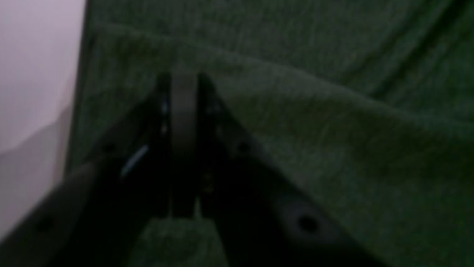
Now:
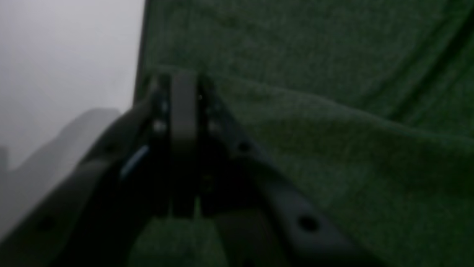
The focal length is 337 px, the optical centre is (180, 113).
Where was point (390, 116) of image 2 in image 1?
[372, 94]
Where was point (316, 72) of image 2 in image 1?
[296, 41]
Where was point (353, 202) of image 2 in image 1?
[326, 187]
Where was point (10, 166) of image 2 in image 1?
out of view
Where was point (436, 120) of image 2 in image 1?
[420, 99]
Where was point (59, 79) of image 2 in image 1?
out of view
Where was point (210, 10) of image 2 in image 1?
out of view
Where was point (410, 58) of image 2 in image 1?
[399, 29]
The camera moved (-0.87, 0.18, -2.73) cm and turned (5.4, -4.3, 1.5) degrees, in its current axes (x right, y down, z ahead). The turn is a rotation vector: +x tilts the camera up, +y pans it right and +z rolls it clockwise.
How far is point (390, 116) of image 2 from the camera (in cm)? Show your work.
In image 1: (372, 94)
Lens distortion: small
Corrected for the turn = (372, 94) rotated by (-5.4, 4.3, -1.5) degrees = (407, 120)
Parallax in x = 407 - 390 = 17 px
Pixels from centre = 407 - 180 = 227 px
Depth = (focal length * move right - pixels from centre * move ahead) / parallax = (337 * (-0.87) - 227 * (-2.73)) / 17 = (-293.19 - (-619.71)) / 17 = 326.52 / 17 = 19.2 cm
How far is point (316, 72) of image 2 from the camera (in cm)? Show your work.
In image 1: (296, 41)
Lens distortion: small
Corrected for the turn = (296, 41) rotated by (-5.4, 4.3, -1.5) degrees = (321, 69)
Parallax in x = 321 - 316 = 5 px, too small to triangulate
Depth by eye ≈ 18.6 cm
